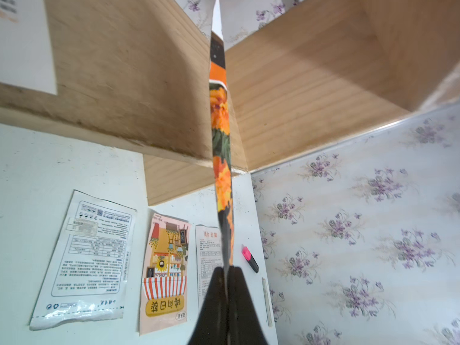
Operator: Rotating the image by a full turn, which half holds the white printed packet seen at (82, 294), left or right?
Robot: left
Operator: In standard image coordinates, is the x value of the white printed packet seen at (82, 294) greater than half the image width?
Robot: no
